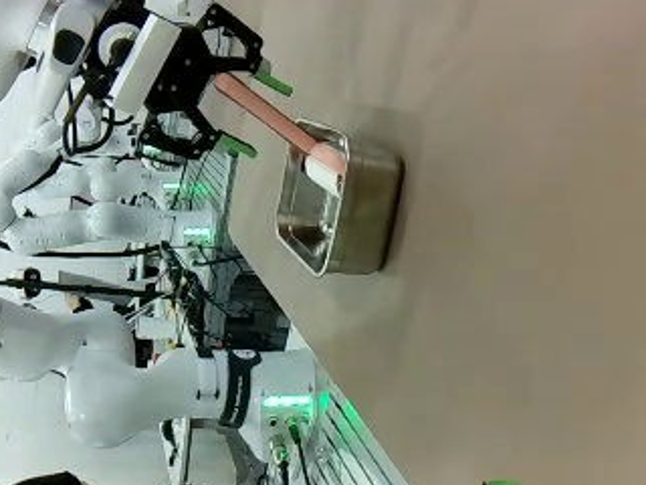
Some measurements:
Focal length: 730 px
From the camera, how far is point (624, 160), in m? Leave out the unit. 0.369
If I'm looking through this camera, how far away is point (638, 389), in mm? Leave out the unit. 338
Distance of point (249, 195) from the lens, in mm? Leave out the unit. 1148
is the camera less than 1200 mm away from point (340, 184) yes
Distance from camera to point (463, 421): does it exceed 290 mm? yes
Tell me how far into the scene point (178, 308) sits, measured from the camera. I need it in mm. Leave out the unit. 2584
